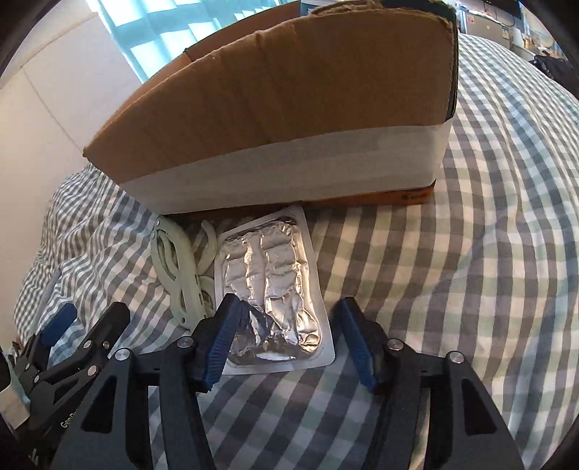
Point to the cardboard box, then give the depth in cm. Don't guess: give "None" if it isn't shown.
(289, 119), 7.4 cm
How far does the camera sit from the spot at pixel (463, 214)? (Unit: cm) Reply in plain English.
The distance from the camera to the spot at pixel (463, 214) is 10.2 cm.
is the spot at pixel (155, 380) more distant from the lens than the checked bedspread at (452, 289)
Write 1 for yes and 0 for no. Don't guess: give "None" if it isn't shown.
0
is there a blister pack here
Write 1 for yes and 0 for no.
1
